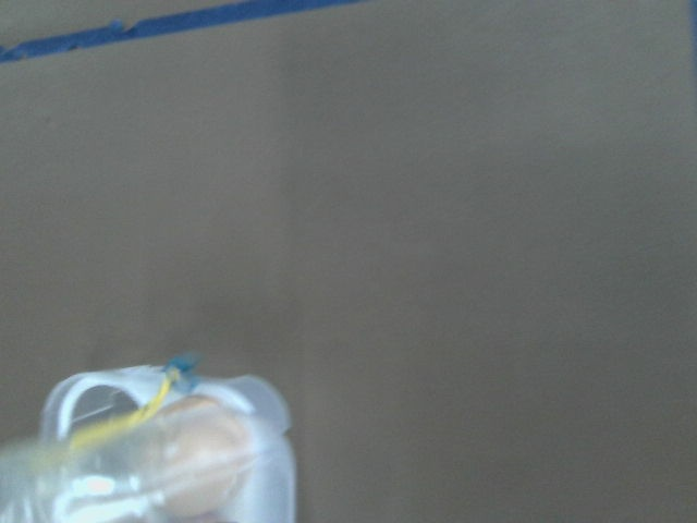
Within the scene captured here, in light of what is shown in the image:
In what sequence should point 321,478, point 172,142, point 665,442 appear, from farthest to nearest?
point 172,142 → point 321,478 → point 665,442

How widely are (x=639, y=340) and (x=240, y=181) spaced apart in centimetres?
18.9

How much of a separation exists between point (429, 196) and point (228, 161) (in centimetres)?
10.1

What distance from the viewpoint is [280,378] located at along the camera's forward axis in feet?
0.773

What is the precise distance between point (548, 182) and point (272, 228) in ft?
0.411

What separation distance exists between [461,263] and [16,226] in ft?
0.793

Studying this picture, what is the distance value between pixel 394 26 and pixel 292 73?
53 millimetres

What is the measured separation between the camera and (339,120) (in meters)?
0.236

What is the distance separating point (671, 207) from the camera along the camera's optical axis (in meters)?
0.200

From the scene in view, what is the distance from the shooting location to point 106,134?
267mm

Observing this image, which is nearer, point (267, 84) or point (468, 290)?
point (468, 290)

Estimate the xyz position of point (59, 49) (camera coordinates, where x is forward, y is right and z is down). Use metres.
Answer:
(0.277, -0.160, -0.116)

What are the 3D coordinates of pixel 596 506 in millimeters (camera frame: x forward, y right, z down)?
(202, 99, 99)

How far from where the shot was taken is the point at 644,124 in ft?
0.670

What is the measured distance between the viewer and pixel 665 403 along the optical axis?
0.198m

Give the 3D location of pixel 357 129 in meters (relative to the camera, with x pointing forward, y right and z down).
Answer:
(0.234, 0.004, -0.061)

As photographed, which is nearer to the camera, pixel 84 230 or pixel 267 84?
pixel 267 84

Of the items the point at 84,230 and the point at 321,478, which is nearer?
the point at 321,478

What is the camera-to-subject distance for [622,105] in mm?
206

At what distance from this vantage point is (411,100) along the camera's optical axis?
0.229 meters

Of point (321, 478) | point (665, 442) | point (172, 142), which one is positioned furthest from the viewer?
point (172, 142)

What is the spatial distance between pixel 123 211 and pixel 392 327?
15.2cm

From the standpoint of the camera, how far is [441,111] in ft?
0.738
